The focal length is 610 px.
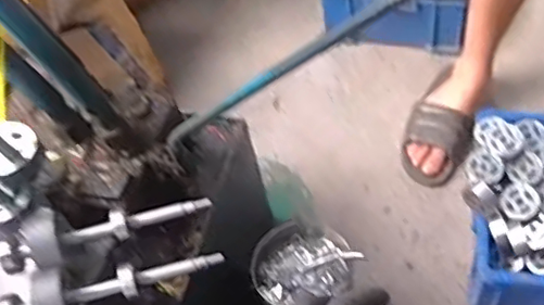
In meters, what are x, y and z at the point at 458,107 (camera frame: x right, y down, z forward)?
(0.332, -0.079, 1.058)

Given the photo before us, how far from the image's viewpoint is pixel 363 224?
3.329 ft

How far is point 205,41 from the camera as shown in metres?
1.422

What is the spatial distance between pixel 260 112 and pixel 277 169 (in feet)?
0.449

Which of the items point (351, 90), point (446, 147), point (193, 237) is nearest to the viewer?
point (193, 237)

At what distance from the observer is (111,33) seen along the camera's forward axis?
1.148 metres

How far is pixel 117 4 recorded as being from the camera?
1.172 meters

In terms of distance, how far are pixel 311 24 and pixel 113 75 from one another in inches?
16.29

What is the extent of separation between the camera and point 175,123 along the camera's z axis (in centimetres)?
77.2

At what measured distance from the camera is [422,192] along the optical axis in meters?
1.052

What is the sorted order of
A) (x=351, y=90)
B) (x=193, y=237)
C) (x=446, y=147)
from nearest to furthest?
(x=193, y=237) < (x=446, y=147) < (x=351, y=90)

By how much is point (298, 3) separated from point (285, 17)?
1.76 inches

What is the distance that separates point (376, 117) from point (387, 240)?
277 millimetres

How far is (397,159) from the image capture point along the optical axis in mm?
1113

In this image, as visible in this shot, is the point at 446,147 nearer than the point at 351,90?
Yes

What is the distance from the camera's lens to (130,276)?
0.485m

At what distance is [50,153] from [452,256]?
2.023ft

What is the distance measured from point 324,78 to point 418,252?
42.4 centimetres

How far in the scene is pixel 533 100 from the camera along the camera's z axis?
3.822ft

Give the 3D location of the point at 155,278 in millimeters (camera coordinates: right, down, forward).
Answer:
(-89, 100, 491)

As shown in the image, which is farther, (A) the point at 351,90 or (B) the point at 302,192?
(A) the point at 351,90

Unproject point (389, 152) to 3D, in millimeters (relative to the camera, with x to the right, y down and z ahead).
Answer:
(223, 0, 1132)
